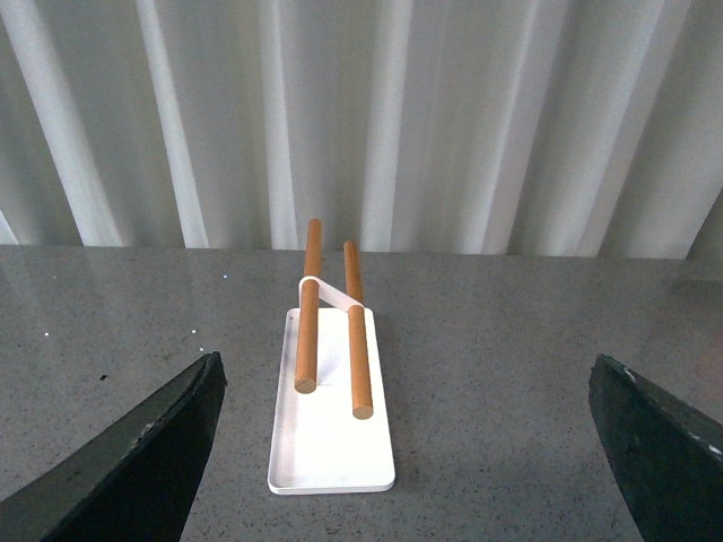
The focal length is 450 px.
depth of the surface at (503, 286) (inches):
26
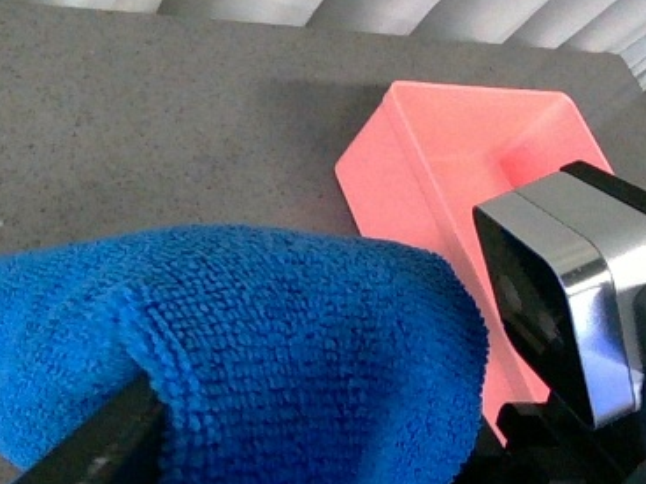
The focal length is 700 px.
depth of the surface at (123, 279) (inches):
4
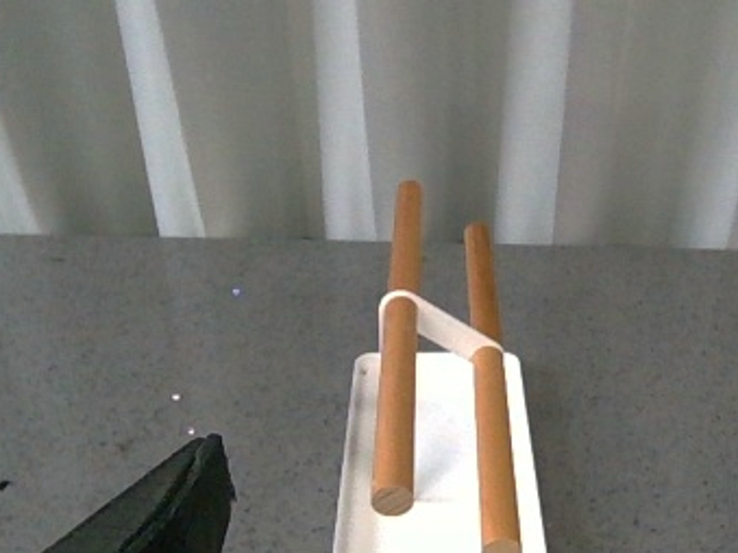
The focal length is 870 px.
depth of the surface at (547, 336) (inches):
24
